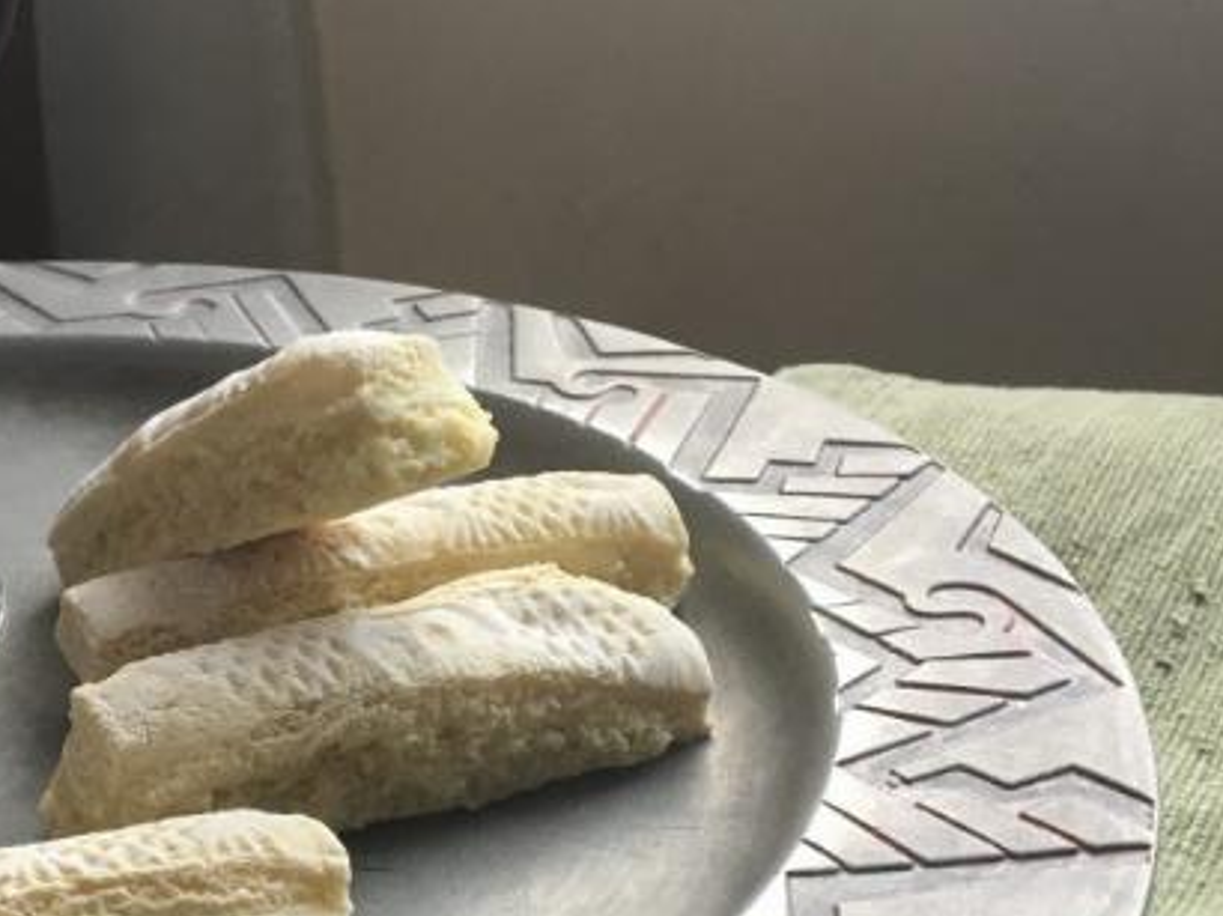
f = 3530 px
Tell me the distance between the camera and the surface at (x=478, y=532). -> 51.0 cm
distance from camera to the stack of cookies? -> 50.0 cm
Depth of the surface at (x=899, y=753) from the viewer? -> 48.2 cm
